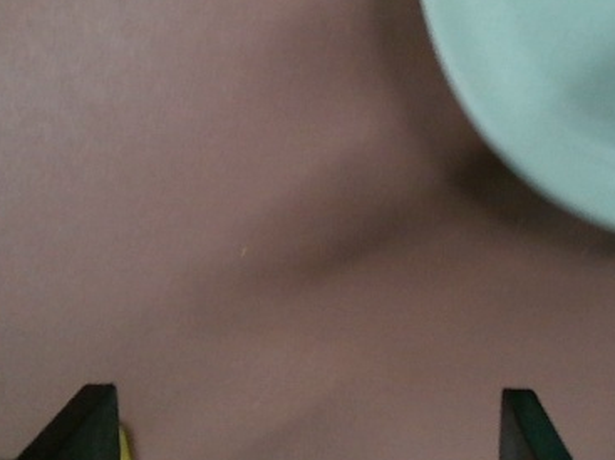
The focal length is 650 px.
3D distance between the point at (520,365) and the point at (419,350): 4cm
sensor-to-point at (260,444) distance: 26cm
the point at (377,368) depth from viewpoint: 25cm
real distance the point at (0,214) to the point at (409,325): 15cm
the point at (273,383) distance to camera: 25cm
